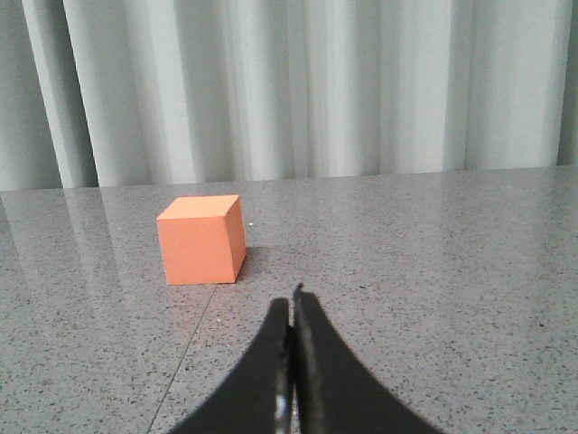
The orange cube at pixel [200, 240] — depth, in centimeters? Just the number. 37.7
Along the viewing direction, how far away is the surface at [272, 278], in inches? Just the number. 15.4
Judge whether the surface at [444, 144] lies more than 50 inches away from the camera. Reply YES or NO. NO
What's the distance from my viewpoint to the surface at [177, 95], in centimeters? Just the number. 68.3
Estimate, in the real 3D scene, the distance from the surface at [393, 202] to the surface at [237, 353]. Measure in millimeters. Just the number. 337
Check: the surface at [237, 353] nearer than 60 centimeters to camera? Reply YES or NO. YES
